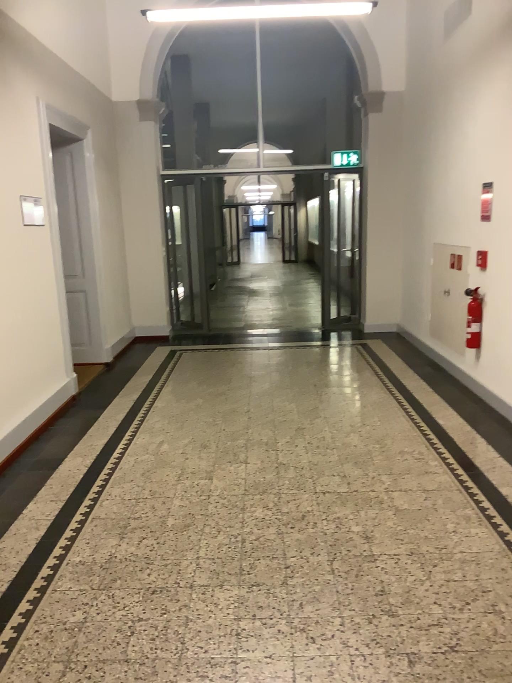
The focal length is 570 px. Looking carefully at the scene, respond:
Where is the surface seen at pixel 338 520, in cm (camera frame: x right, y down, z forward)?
(42, 94, 287)

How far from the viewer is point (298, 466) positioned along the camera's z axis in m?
3.51

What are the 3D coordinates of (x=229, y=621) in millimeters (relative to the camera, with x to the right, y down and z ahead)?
(-98, 1107, 2180)

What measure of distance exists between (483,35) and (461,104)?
623 millimetres

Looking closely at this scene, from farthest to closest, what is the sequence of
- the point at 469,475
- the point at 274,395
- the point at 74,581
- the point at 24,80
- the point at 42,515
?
the point at 274,395 → the point at 24,80 → the point at 469,475 → the point at 42,515 → the point at 74,581

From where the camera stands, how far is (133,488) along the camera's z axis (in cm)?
329

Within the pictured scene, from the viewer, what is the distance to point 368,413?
437 centimetres

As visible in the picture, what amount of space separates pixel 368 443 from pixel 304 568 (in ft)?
4.82

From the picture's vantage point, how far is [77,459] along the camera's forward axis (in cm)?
369

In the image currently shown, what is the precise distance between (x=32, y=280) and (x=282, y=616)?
10.2 feet

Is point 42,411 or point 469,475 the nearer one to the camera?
point 469,475

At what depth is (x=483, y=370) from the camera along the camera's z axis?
15.5 ft

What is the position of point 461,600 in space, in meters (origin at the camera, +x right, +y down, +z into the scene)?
(0.82, 1.06, 2.25)

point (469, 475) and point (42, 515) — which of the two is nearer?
point (42, 515)

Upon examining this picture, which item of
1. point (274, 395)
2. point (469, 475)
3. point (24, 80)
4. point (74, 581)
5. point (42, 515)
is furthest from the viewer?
point (274, 395)

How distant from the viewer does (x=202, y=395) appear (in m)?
4.97

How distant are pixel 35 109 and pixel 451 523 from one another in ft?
13.3

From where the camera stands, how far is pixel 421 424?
162 inches

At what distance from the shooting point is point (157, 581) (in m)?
2.42

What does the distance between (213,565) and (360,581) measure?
642 mm

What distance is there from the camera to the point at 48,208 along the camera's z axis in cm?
452

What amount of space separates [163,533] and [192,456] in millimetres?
952

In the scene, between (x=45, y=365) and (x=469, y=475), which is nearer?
(x=469, y=475)
